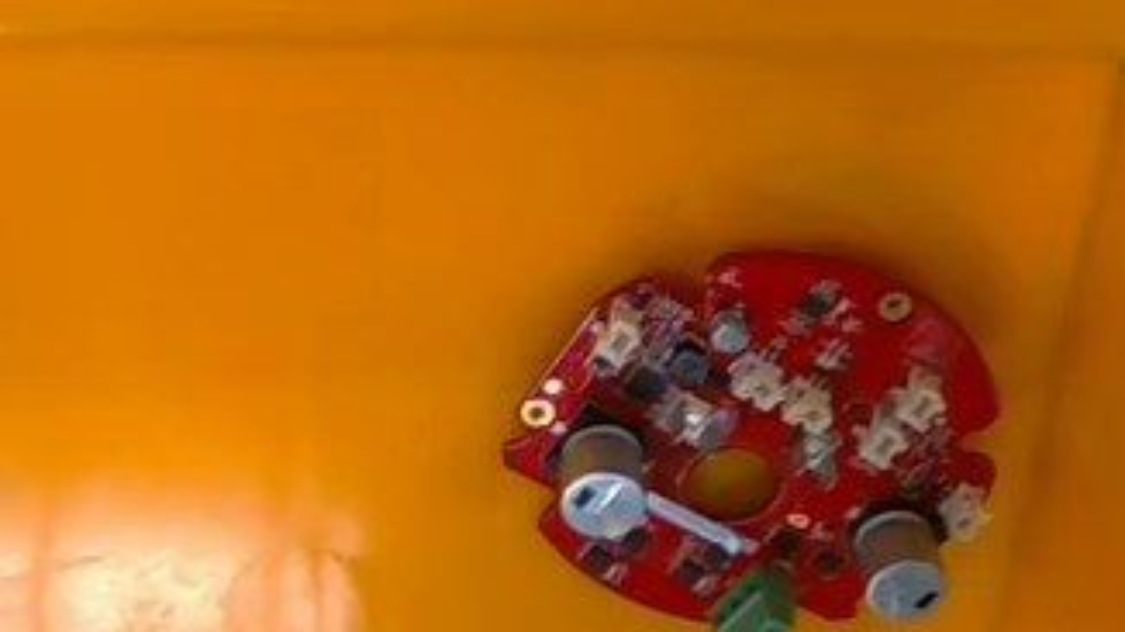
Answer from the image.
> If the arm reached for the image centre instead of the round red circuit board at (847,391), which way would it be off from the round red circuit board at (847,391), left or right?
left
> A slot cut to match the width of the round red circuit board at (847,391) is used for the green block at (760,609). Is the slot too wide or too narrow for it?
too wide
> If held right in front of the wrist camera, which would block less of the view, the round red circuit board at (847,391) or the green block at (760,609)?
the green block
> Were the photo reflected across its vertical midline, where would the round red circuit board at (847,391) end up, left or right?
left
